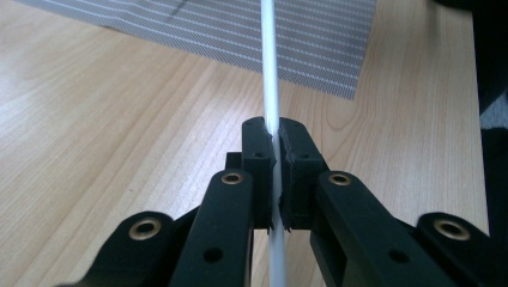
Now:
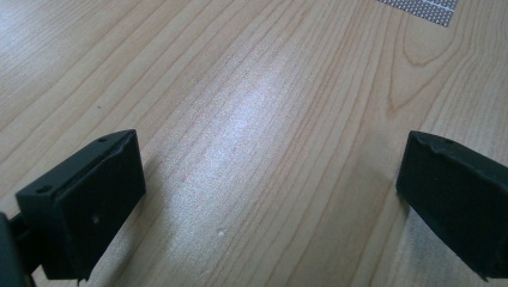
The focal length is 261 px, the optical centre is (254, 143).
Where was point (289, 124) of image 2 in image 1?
hidden
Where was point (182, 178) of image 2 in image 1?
hidden
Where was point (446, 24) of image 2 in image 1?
[351, 99]
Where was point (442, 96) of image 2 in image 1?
[354, 148]
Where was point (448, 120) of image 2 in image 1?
[359, 164]
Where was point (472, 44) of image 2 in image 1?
[369, 110]
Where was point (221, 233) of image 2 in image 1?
hidden
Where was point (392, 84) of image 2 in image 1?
[322, 145]
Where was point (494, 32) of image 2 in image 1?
[381, 101]
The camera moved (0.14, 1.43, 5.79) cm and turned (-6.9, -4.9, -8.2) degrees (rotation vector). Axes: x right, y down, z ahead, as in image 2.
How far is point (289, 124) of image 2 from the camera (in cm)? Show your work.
Same point in image 1: hidden, so can't triangulate
Depth by eye ~ 10.7 cm
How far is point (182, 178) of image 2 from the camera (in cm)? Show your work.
Same point in image 1: hidden, so can't triangulate
Depth by eye ~ 9.7 cm
